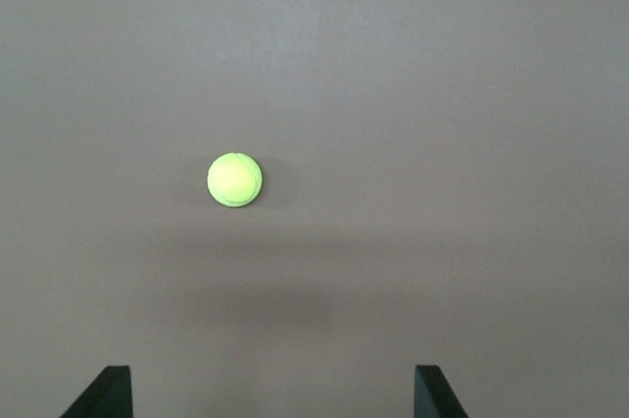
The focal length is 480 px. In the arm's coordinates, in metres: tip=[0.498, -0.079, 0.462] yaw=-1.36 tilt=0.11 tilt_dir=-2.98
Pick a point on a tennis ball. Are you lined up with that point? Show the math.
Tennis ball: at (233, 174)
Going straight down, the gripper lands at: (298, 170)
Gap right in the image ~ -0.076 m
Gap up in the image ~ 0.004 m
Image right, in the arm's axes = (cos(yaw), sin(yaw)) = (cos(-1.36), sin(-1.36)) = (0.209, -0.978)
Image up, in the arm's axes = (-sin(yaw), cos(yaw)) = (0.978, 0.209)
Move = gap right * image right + gap up * image up = -0.076 * (0.209, -0.978) + 0.004 * (0.978, 0.209) = (-0.012, 0.075) m
Target = tip + move = (0.498, -0.079) + (-0.012, 0.075) = (0.486, -0.004) m
Distance to move = sqrt((-0.012)**2 + 0.075**2) = 0.076 m
Lined up (within 0.02 m)? 0.076 >= 0.02, so no
